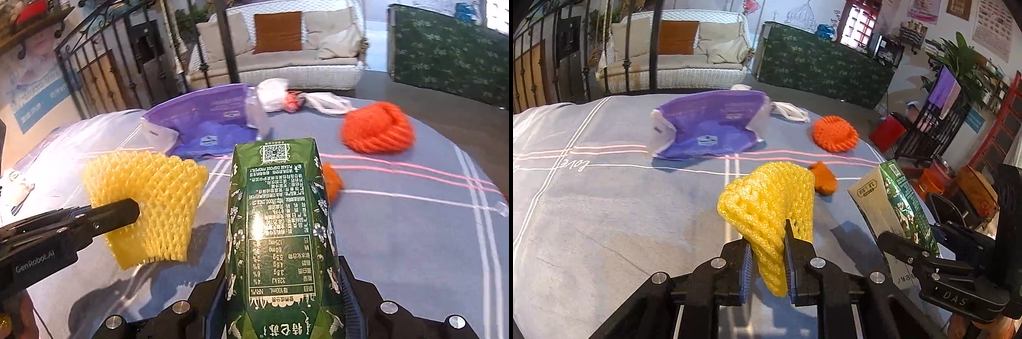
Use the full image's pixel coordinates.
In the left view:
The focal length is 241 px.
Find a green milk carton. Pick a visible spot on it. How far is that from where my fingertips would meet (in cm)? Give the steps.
Where the fingertips would meet: pixel (290, 270), depth: about 12.9 cm
Green milk carton: pixel (281, 255), depth: about 9.1 cm
Forward = object depth - fingertip depth = 9.1 - 12.9 = -3.8 cm
Right of the fingertips: about -0.4 cm
Down from the fingertips: about -1.7 cm
Straight-line distance = sqrt(forward^2 + right^2 + down^2) = sqrt((-3.8)^2 + (-0.4)^2 + (-1.7)^2) = 4.2 cm
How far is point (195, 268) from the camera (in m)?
0.192
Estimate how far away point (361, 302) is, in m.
0.078
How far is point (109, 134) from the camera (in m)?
0.475
